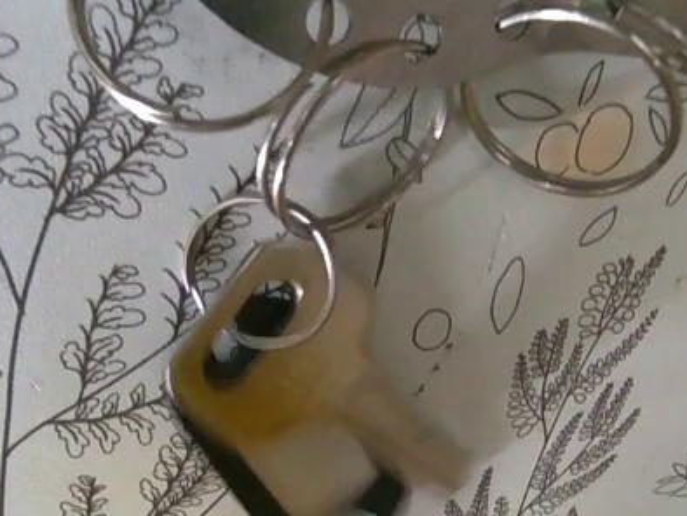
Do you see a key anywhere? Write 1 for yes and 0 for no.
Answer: 1
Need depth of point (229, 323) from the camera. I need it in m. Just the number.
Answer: 0.082
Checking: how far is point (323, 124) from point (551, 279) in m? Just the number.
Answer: 0.039
